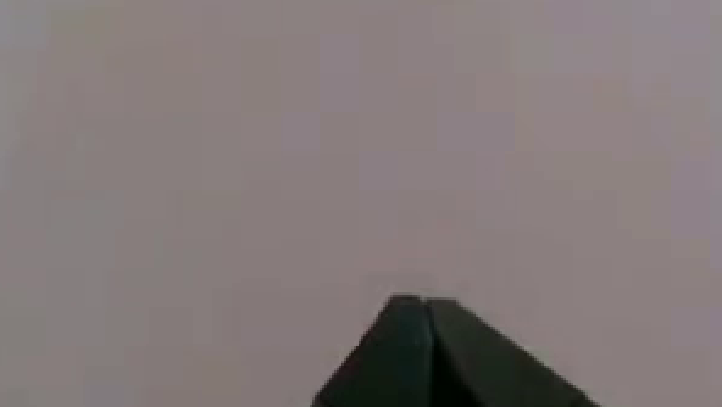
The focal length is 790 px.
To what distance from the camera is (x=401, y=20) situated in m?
0.168

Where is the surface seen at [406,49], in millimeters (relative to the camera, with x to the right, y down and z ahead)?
(9, -32, 167)

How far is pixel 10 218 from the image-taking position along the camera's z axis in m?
0.154

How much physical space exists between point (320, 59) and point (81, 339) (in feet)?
0.240

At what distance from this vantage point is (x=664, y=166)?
164 mm

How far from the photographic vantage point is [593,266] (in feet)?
0.520

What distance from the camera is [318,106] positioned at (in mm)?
163

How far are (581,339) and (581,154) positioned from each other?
38mm

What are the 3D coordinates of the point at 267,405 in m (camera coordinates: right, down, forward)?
(-0.018, 0.038, 0.149)

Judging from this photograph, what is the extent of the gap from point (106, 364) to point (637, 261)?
106 mm

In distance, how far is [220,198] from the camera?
15.7 centimetres

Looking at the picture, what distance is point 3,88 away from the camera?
0.160 m

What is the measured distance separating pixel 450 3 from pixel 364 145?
1.45 inches

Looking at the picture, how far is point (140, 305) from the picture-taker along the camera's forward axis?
15.2 centimetres

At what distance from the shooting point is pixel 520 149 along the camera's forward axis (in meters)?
0.163

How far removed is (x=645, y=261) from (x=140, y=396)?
4.01 inches

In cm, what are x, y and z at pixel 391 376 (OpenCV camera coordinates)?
(0.3, 1.7, 7.9)

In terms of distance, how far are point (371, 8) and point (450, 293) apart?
0.205 ft
